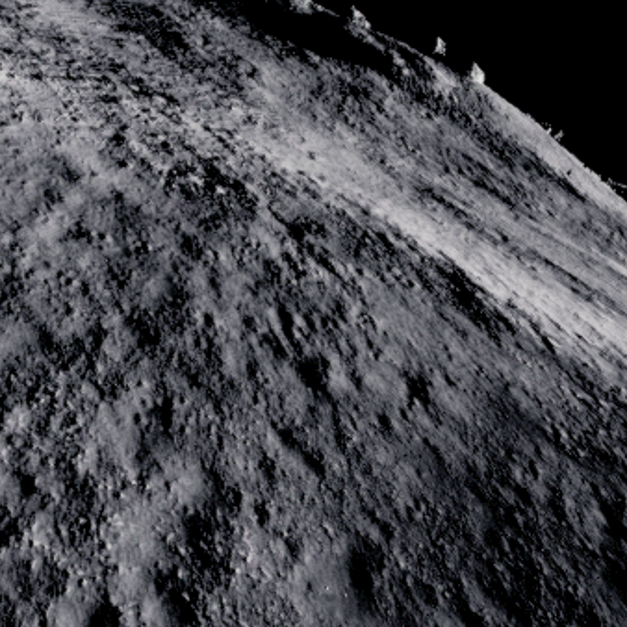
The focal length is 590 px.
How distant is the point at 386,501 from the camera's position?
1075 cm

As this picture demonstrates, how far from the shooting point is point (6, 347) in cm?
947

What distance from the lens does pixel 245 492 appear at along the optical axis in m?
9.36

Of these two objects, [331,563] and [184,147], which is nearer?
[331,563]

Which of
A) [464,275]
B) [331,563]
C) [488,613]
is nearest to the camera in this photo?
[331,563]

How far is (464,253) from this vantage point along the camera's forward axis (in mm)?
31207

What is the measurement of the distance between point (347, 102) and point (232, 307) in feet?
176

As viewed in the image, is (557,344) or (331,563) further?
(557,344)

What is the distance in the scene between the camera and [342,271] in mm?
19331

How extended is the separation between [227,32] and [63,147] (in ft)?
178

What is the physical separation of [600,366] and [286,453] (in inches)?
600

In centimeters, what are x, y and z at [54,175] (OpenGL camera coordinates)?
(-689, 363, -1569)

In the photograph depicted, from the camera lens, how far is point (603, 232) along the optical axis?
6804 cm

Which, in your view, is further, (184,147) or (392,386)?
(184,147)

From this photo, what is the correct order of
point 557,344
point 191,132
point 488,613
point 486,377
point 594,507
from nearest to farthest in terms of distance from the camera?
point 488,613 → point 594,507 → point 486,377 → point 557,344 → point 191,132

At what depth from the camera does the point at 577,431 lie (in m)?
16.4

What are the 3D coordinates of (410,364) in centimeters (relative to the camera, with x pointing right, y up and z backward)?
(236, -138, -1566)

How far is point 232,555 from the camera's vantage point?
8182mm

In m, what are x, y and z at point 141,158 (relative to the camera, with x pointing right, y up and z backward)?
(-5.73, 4.99, -20.03)

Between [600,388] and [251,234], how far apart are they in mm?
11692

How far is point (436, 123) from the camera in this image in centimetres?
7501

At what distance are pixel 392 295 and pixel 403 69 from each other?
70393mm

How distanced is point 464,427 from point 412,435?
1789 mm
